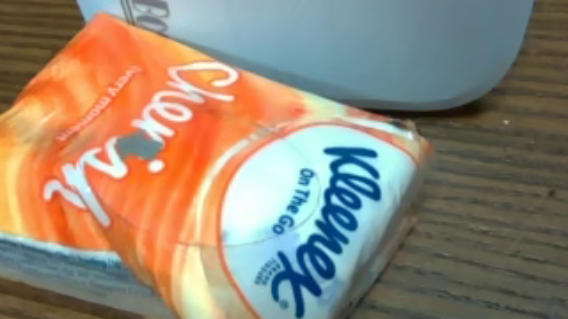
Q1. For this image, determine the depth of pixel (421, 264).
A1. The camera is 11.0 centimeters from pixel (421, 264).

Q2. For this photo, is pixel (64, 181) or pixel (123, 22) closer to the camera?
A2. pixel (64, 181)

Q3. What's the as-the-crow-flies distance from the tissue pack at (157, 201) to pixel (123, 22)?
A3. Roughly 4.6 centimeters in a straight line.

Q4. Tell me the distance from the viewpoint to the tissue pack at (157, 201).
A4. It's about 8.3 centimeters away.

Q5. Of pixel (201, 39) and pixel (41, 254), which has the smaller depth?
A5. Pixel (41, 254) sits closer.

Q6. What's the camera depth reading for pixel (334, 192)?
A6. Looks like 8.5 centimeters.

